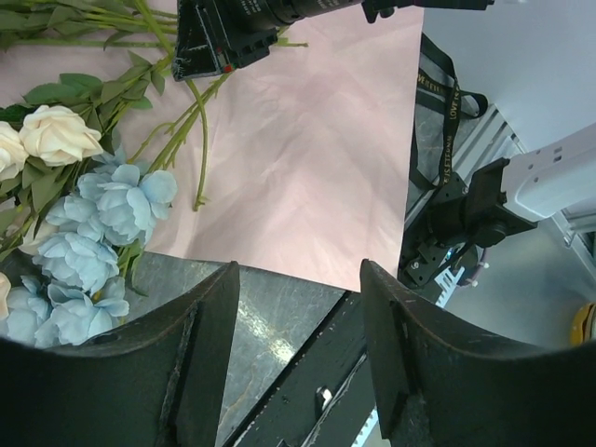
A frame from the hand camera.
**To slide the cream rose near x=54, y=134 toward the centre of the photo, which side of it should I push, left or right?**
left

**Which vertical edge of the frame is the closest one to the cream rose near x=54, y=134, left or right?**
left

